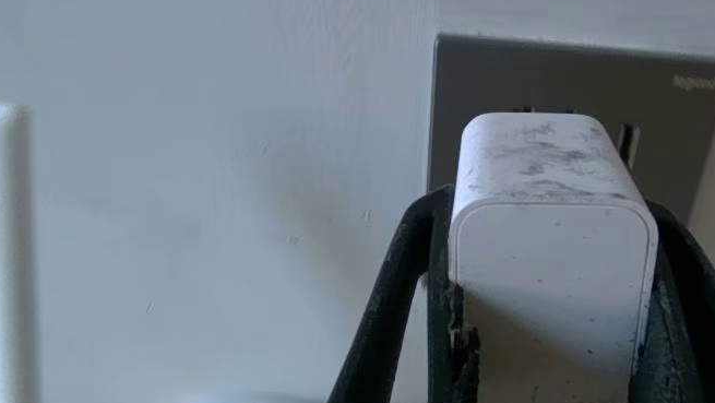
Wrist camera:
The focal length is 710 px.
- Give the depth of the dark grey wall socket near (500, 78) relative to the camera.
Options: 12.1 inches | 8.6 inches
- 8.6 inches
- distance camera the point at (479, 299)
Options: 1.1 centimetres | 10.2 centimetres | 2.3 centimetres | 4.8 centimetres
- 10.2 centimetres
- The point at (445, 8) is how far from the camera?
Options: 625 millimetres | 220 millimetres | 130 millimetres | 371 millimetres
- 220 millimetres
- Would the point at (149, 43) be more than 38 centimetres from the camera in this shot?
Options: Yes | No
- No
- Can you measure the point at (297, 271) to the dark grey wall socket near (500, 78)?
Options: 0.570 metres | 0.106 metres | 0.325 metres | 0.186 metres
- 0.106 metres
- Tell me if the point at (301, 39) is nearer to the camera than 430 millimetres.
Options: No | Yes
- Yes
